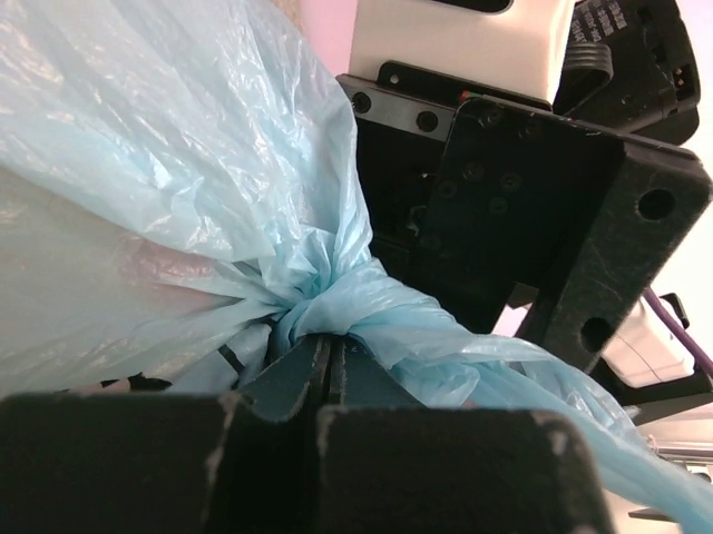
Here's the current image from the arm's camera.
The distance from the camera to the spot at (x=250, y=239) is 12.2 cm.
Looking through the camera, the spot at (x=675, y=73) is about 15.5 cm away.
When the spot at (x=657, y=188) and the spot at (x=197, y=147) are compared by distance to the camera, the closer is the spot at (x=657, y=188).
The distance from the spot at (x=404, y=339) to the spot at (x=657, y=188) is 6.5 cm.
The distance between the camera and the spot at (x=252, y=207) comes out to 12.0 cm.
